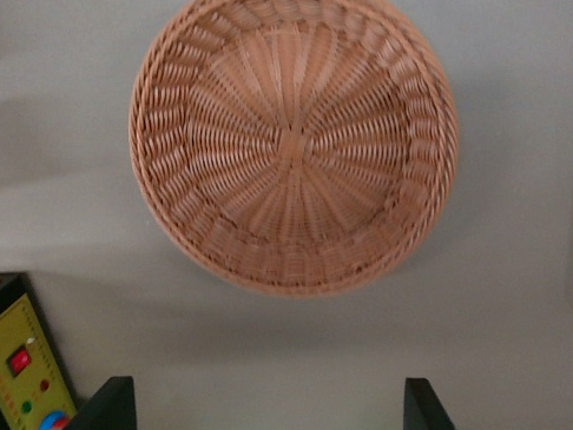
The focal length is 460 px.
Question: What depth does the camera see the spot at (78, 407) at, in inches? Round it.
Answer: 25 in

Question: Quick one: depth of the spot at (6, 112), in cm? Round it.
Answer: 49 cm

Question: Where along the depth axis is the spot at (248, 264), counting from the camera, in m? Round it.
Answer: 0.48 m

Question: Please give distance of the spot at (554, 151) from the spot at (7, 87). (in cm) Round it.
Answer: 54 cm

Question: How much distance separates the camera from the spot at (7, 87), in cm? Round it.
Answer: 48 cm

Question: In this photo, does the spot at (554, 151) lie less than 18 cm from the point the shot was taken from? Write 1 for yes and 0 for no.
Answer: 0

